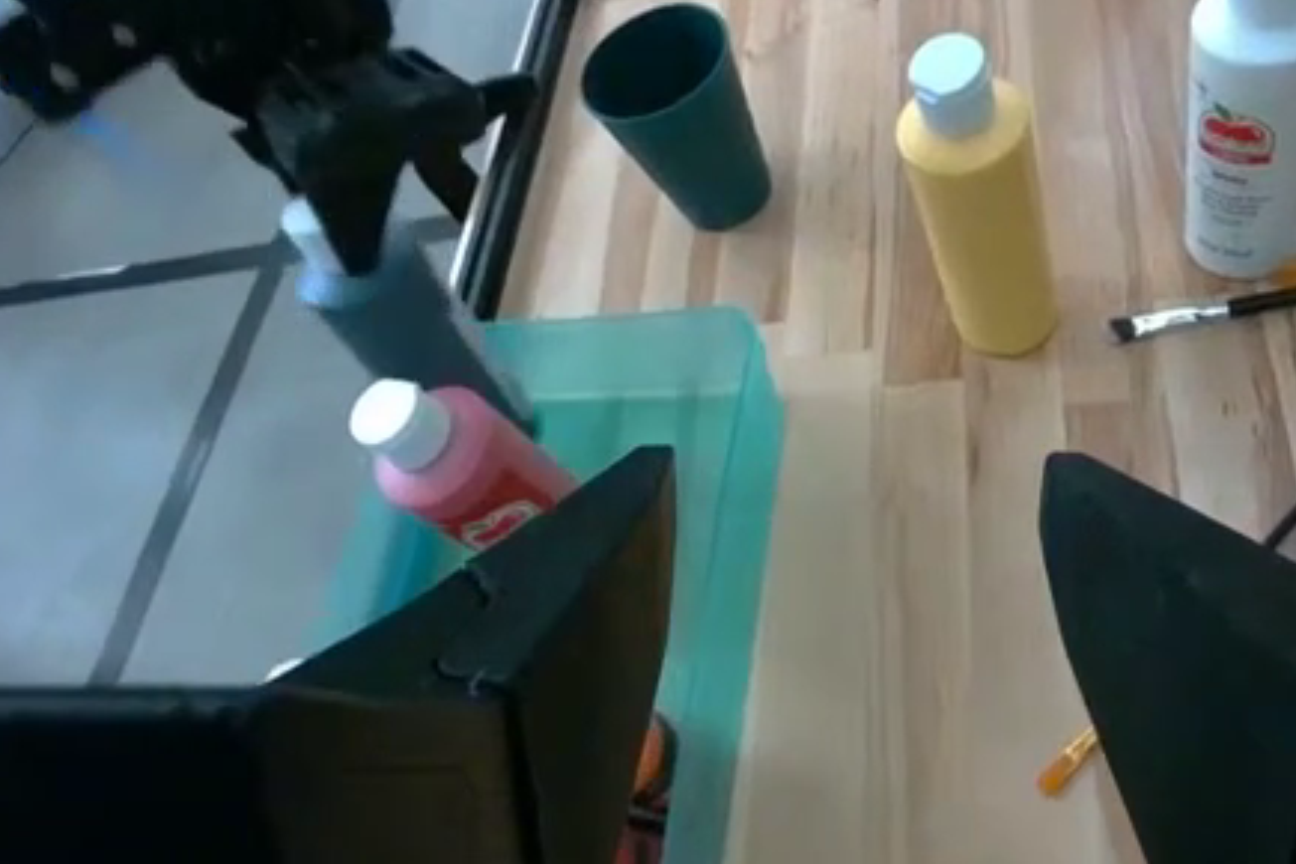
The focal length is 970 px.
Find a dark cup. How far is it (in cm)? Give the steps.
Pixel: (668, 37)
Edges: (641, 15), (704, 227)
Apparent size = √((704 − 641)² + (227 − 15)²) = 221 px
Physical size ≈ 11.6 cm
Depth = focal length × physical size ÷ apparent size = 970 × 11.6 ÷ 221 = 50.9 cm
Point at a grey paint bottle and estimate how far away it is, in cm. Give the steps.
Pixel: (391, 311)
Edges: (364, 362), (445, 288)
Apparent size = √((445 − 364)² + (362 − 288)²) = 110 px
Physical size ≈ 4.5 cm
Depth = focal length × physical size ÷ apparent size = 970 × 4.5 ÷ 110 = 39.7 cm
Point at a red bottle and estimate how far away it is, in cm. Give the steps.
Pixel: (463, 469)
Edges: (410, 510), (494, 409)
Apparent size = √((494 − 410)² + (510 − 409)²) = 131 px
Physical size ≈ 4.6 cm
Depth = focal length × physical size ÷ apparent size = 970 × 4.6 ÷ 131 = 34.1 cm
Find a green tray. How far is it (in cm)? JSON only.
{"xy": [642, 379], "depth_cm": 50.1}
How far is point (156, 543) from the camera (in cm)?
176.5
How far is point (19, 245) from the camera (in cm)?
248.4
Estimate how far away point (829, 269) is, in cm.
51.3
